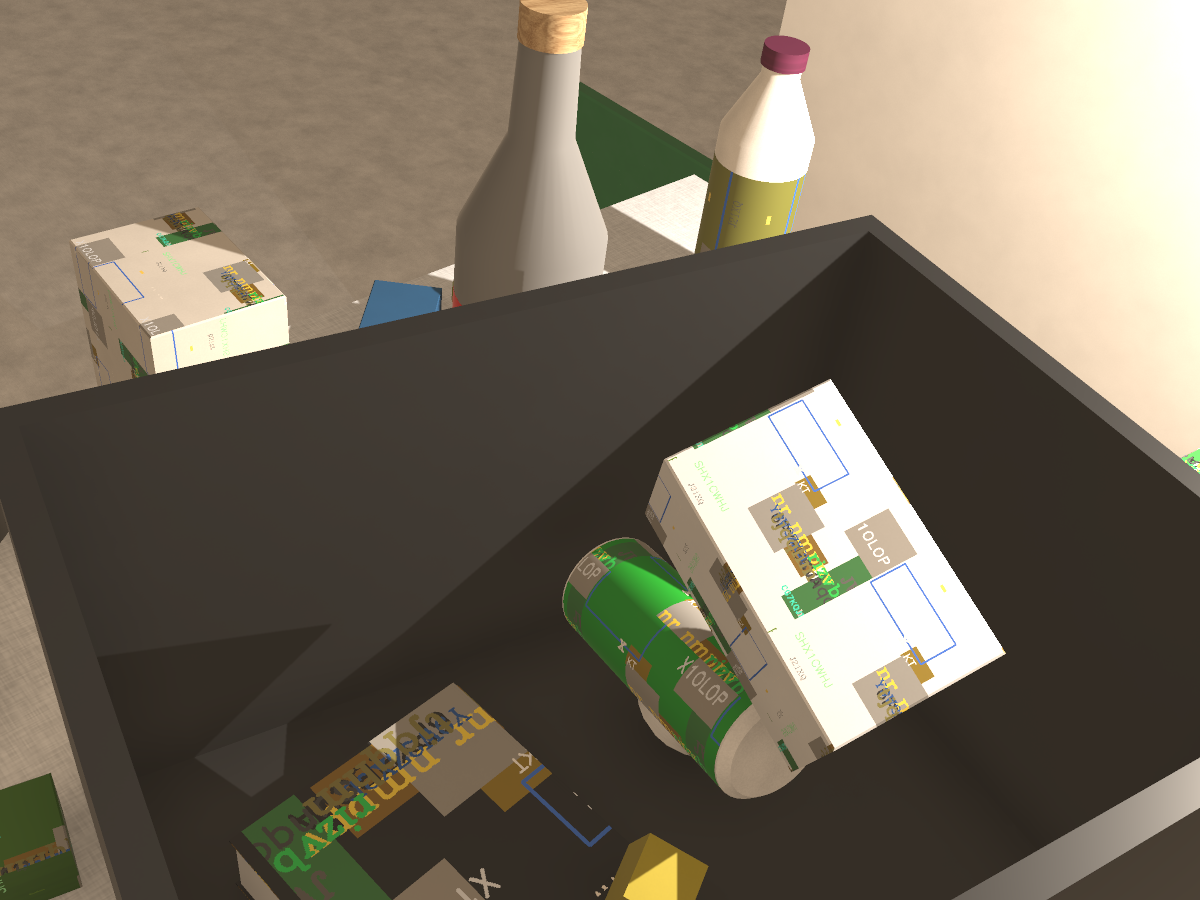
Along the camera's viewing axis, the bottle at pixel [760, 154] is 31 inches out.
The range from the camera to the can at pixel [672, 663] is 20 inches.
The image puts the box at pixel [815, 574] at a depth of 17 inches.
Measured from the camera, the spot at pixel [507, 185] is 22 inches away.
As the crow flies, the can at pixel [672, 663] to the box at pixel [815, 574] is 4 inches.
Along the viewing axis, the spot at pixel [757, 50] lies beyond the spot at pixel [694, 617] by 108 inches.
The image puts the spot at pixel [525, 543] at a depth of 23 inches.
